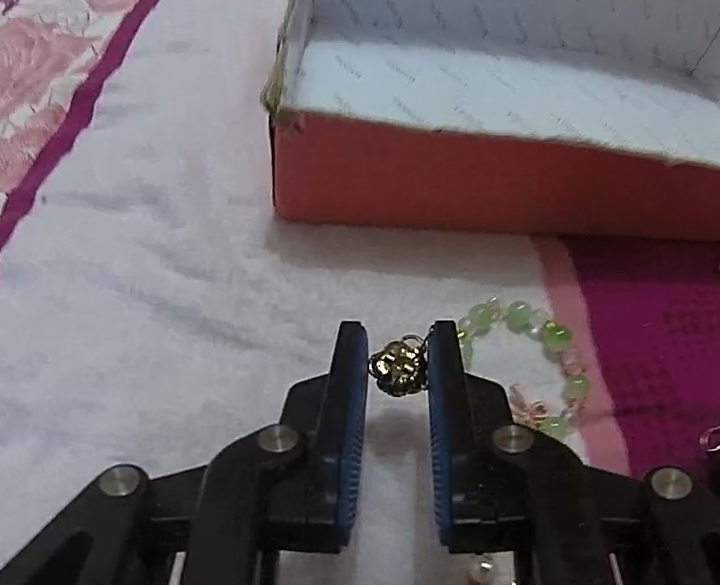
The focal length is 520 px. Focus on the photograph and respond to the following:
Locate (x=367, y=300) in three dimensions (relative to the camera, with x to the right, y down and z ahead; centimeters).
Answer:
(0.2, 0.2, 15.7)

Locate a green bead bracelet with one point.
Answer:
(537, 352)

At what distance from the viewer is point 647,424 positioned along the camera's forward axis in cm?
13.6

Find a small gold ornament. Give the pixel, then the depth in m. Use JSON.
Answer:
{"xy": [399, 367], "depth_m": 0.118}

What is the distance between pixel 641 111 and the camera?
0.24 m

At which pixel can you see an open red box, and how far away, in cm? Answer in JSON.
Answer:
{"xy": [537, 184], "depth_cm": 15.1}

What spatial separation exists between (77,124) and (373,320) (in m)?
0.16

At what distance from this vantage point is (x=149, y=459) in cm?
12.2

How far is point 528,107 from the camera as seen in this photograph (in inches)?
8.83

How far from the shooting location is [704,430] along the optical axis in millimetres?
134

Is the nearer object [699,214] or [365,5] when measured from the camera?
[699,214]

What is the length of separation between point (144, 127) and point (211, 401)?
0.415ft

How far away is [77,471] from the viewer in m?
0.12

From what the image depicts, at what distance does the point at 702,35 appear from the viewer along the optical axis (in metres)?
0.25

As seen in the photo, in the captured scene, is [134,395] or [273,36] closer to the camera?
[134,395]

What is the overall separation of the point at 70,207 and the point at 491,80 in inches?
7.91

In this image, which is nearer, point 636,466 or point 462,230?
point 636,466

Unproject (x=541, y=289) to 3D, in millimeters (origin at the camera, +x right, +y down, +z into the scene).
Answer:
(60, 0, 164)

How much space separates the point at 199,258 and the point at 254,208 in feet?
0.09

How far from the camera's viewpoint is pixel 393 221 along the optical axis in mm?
167
